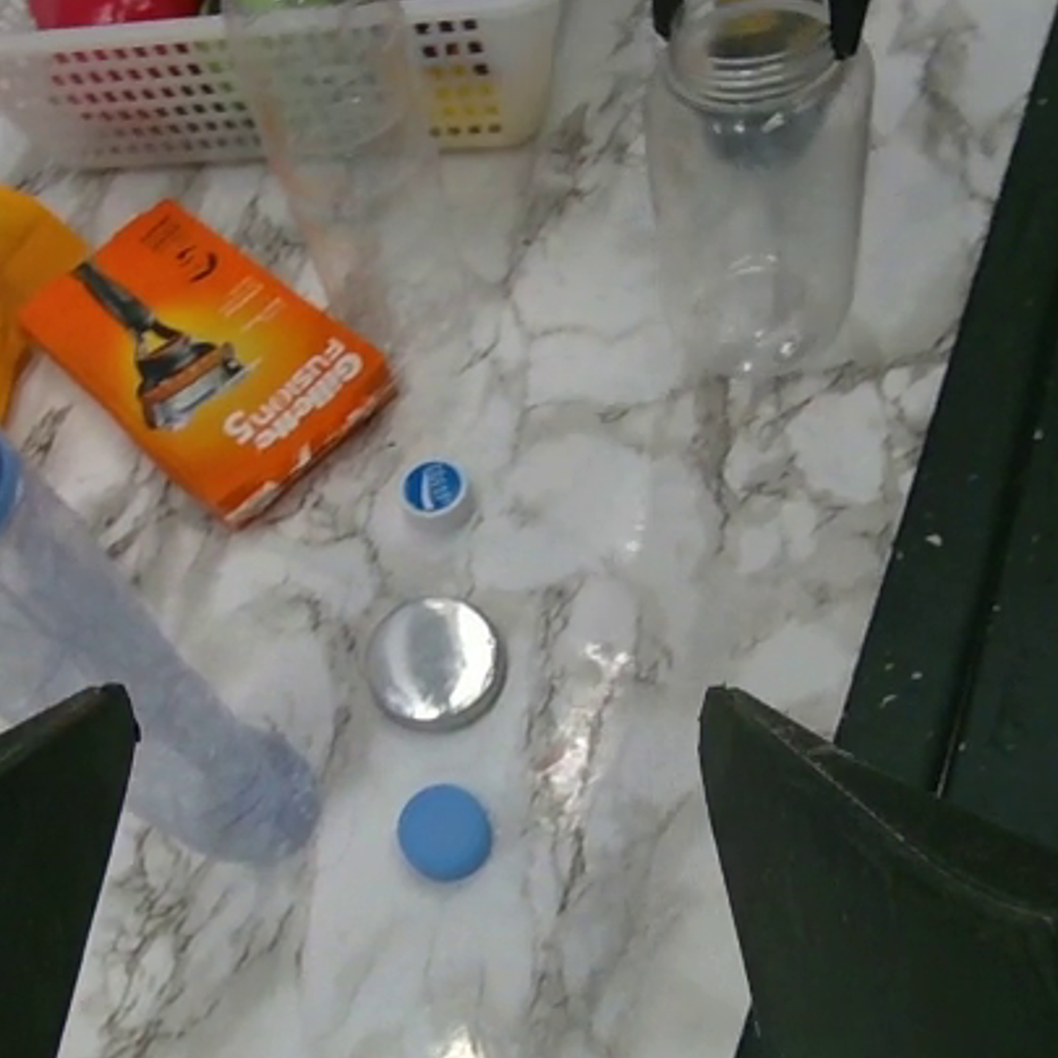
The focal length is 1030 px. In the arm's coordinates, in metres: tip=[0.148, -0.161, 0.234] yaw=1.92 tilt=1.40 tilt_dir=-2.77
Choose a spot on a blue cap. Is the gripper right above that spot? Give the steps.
Blue cap: pixel (442, 826)
Spot straight below the gripper: (552, 971)
Offset right in the picture ≈ -0.036 m
Offset up in the picture ≈ 0.048 m
Picture right, in the arm's axes = (cos(yaw), sin(yaw)) = (cos(1.92), sin(1.92)) = (-0.342, 0.940)
Picture up, in the arm's axes = (-sin(yaw), cos(yaw)) = (-0.940, -0.342)
Move = offset right × picture right + offset up × picture up = -0.036 × (-0.342, 0.940) + 0.048 × (-0.940, -0.342) = (-0.033, -0.050) m
Goal = tip + move = (0.148, -0.161) + (-0.033, -0.050) = (0.115, -0.211) m
Length of the move = √((-0.033)² + (-0.050)²) = 0.060 m
Lined up (within 0.02 m)? 0.060 ≥ 0.02, so no
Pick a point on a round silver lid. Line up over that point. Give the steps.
Round silver lid: pixel (437, 651)
Spot straight below the gripper: (552, 971)
Offset right in the picture ≈ -0.037 m
Offset up in the picture ≈ 0.117 m
Picture right, in the arm's axes = (cos(yaw), sin(yaw)) = (cos(1.92), sin(1.92)) = (-0.342, 0.940)
Picture up, in the arm's axes = (-sin(yaw), cos(yaw)) = (-0.940, -0.342)
Move = offset right × picture right + offset up × picture up = -0.037 × (-0.342, 0.940) + 0.117 × (-0.940, -0.342) = (-0.097, -0.075) m
Goal = tip + move = (0.148, -0.161) + (-0.097, -0.075) = (0.051, -0.236) m
Length of the move = √((-0.097)² + (-0.075)²) = 0.123 m
Lined up before the move (within 0.02 m)? 0.123 ≥ 0.02, so no
